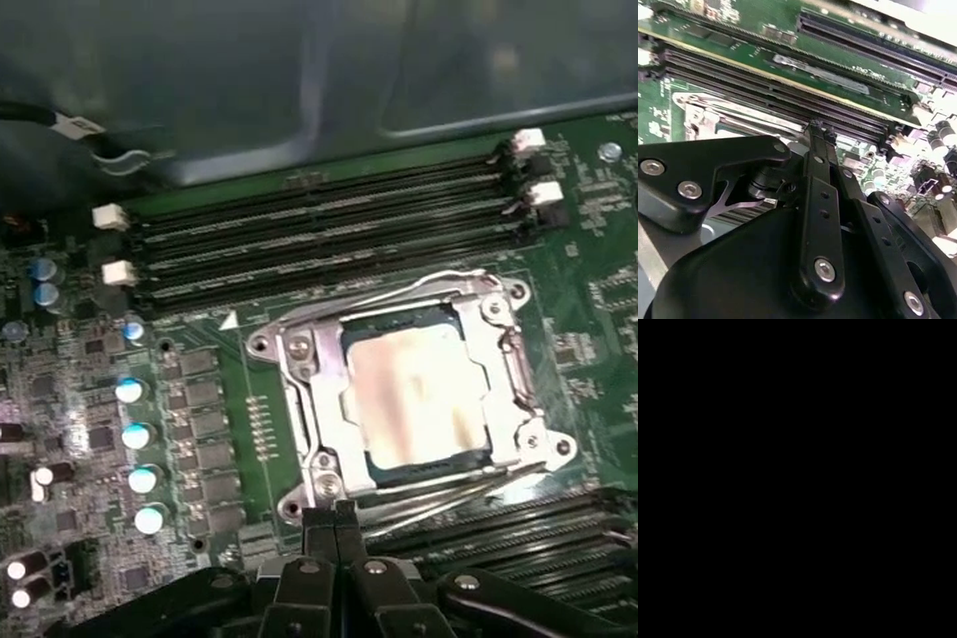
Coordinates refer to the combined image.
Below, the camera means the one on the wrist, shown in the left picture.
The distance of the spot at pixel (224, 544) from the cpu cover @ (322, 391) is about 5.9 cm.
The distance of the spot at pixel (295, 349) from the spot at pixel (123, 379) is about 5.9 cm.
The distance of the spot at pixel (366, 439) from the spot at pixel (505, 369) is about 5.3 cm.
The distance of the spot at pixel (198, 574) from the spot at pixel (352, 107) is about 14.2 cm.
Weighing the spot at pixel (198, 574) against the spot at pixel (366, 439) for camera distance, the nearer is the spot at pixel (198, 574).
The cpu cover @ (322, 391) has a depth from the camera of 17.5 cm.
